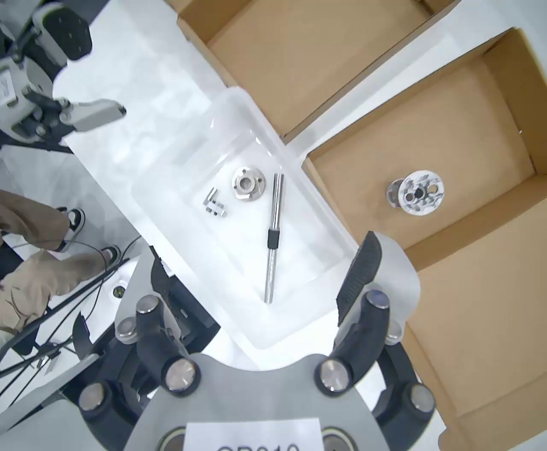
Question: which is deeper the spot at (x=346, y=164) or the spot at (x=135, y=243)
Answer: spot at (x=135, y=243)

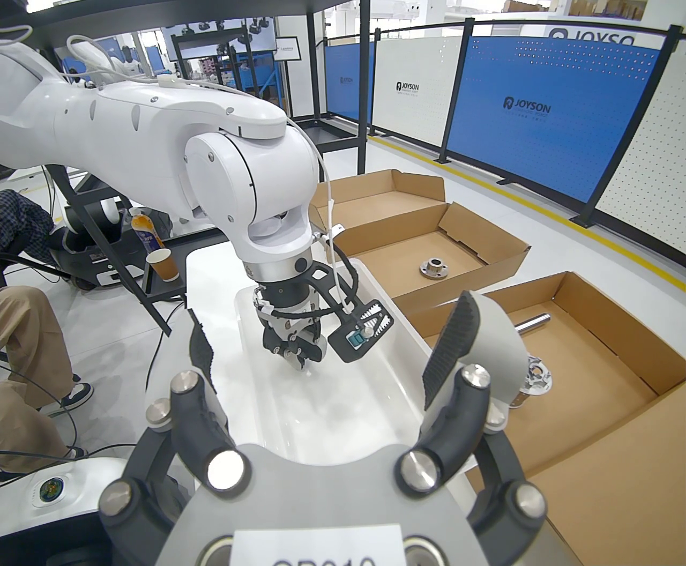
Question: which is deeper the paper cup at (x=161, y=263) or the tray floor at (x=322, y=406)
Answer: paper cup

